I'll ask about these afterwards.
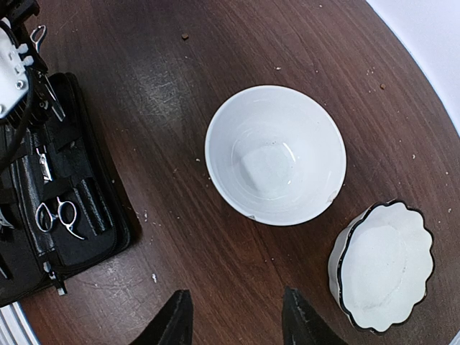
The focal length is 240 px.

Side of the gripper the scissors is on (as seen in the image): left
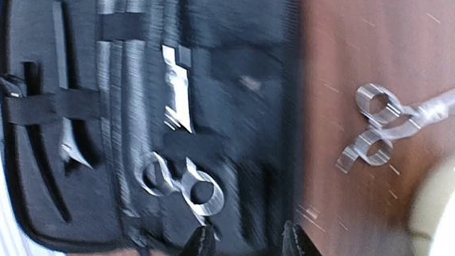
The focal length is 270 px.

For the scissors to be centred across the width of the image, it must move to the left.
